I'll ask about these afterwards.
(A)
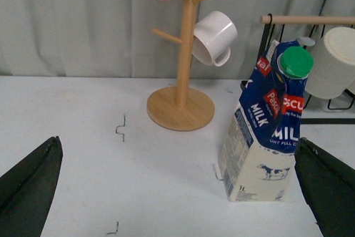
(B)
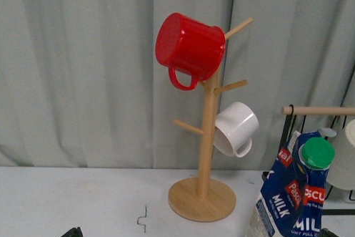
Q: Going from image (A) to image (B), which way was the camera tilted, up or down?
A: up
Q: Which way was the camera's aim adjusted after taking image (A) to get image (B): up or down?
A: up
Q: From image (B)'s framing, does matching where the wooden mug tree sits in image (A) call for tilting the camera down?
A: yes
